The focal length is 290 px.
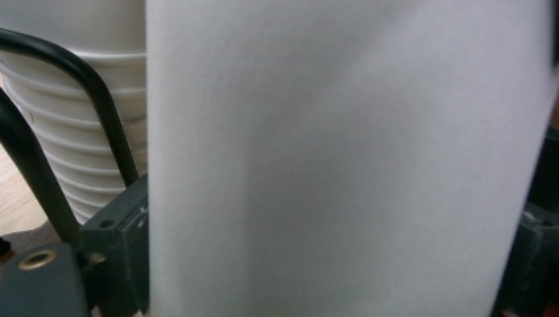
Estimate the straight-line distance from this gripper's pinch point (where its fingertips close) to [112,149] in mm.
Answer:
78

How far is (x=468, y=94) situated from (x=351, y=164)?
0.076ft

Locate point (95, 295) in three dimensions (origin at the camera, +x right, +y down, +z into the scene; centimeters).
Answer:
(-4.1, 3.0, 6.3)

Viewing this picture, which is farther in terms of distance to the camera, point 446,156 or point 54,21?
point 54,21

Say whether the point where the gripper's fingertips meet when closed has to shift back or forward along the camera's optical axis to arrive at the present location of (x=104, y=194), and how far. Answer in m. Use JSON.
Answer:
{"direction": "forward", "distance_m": 0.028}

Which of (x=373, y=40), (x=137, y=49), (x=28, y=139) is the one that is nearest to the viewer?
(x=373, y=40)

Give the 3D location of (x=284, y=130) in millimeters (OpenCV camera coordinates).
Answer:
(1, -5, 52)

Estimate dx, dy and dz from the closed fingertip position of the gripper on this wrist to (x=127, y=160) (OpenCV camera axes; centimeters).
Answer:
(-7.5, -0.7, 0.8)

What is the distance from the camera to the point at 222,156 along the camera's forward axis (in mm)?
54

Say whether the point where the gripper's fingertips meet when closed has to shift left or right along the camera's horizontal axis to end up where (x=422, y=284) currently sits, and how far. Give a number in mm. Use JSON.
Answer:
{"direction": "right", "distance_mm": 19}

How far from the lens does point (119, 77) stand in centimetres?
10.1

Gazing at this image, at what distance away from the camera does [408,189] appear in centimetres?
5.3

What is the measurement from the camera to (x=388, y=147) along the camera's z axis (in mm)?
51

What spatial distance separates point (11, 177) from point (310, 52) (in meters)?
0.24

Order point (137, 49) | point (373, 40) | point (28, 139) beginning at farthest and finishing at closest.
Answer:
point (137, 49)
point (28, 139)
point (373, 40)

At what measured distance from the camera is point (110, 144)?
11.4cm

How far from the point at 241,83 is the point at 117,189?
0.12 metres

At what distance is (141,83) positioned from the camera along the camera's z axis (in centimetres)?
10.7

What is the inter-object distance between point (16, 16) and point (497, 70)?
0.13 m

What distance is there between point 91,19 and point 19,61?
0.03m

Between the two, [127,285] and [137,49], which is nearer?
[127,285]

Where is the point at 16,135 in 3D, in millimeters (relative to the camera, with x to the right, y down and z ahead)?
(-69, -6, 74)

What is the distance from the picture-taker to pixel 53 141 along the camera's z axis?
12.1 centimetres

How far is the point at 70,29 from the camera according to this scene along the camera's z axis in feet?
0.29

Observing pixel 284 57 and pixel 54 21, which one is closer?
pixel 284 57

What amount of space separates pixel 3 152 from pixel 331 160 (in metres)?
0.26

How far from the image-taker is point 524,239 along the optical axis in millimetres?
60
